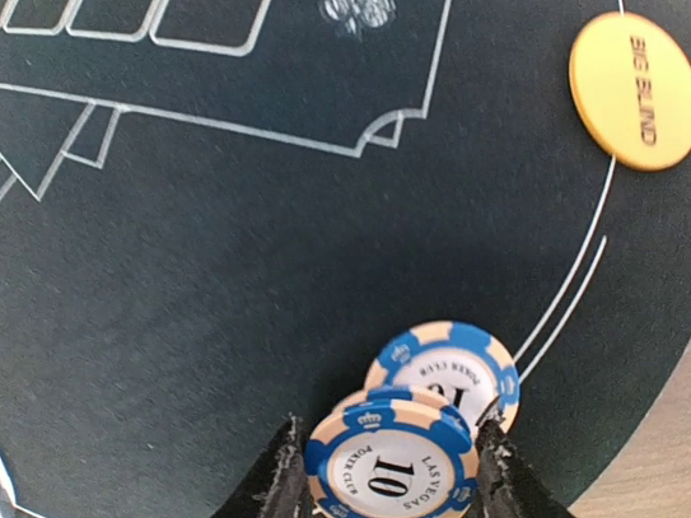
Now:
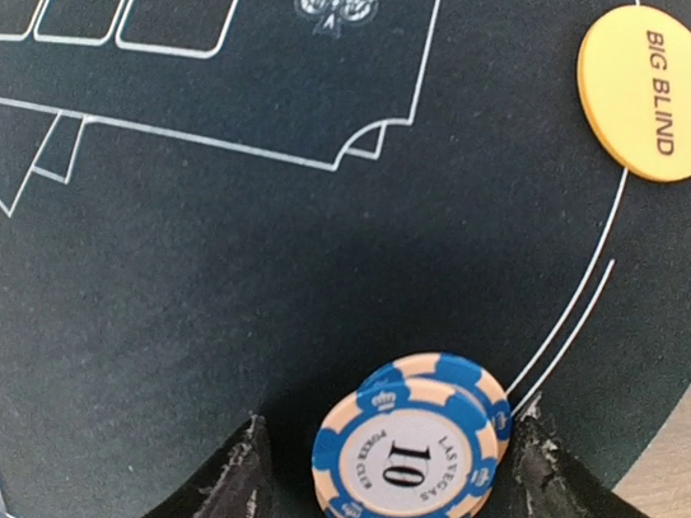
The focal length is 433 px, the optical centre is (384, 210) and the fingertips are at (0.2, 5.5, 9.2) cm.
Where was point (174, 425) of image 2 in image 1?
[199, 400]
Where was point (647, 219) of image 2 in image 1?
[634, 202]
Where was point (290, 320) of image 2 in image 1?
[315, 292]
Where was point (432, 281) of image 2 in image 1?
[444, 256]
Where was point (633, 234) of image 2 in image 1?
[622, 216]
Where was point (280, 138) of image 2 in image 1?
[307, 127]
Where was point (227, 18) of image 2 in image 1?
[256, 19]
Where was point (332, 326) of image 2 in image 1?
[355, 297]
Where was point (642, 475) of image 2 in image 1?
[641, 445]
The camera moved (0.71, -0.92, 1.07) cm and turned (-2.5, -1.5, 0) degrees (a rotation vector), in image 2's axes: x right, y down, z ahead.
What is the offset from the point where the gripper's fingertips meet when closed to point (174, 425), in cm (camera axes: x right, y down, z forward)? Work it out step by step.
Match in image 1: (199, 400)
Lens distortion: too large to triangulate
Depth ≈ 9.2 cm
Right of the camera ≈ -5.3 cm
Down from the camera ≈ 5.5 cm
Offset = (right, down, depth) − fingertips = (-5.3, 5.5, 9.2) − (0.2, 5.5, 9.2) = (-5.5, 0.0, 0.0) cm
Between the fingers? no
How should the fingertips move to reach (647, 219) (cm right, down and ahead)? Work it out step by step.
Match in image 1: (634, 202)
Lens distortion: noticeable, but triangulation still works here
Without the rotation = (634, 202) rotated by (2.5, 1.5, 0) degrees = (650, 183)
Shift in y = 183 − 219 = -36 px
Pixels from centre = 183 − 210 = -27 px
Depth = (focal length × move down − pixels from centre × move ahead) ÷ shift = (433 × (-0.92) − (-27) × 1.07) ÷ (-36) = (-398.36 − (-28.89)) ÷ (-36) = -369.47 ÷ (-36) = 10.3 cm
Right of the camera ≈ 7.2 cm
Down from the camera ≈ 0.2 cm
Offset = (right, down, depth) − fingertips = (7.2, 0.2, 10.3) − (0.2, 5.5, 9.2) = (7.0, -5.3, 1.1) cm
Between the fingers? no
